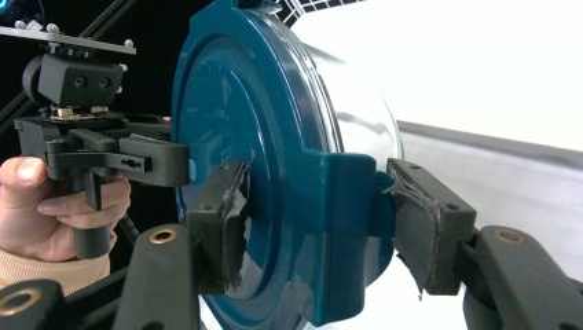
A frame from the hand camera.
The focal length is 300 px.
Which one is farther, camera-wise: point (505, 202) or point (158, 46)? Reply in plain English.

From the camera's viewpoint, the farther of point (505, 202) and point (158, 46) is point (158, 46).

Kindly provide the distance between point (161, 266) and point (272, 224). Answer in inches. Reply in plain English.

A string stretched from point (161, 266) to point (272, 224) would measure 1.6 in.

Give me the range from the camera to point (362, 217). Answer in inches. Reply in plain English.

Point (362, 217) has a depth from the camera of 3.1 in.

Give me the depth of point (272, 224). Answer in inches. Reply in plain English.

The z-distance from the camera to point (272, 224) is 3.6 in.

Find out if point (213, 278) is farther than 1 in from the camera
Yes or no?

Yes.

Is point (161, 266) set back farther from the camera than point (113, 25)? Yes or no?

No.

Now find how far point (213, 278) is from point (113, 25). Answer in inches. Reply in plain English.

The distance separating point (113, 25) and point (213, 278) is roughly 43.9 in.

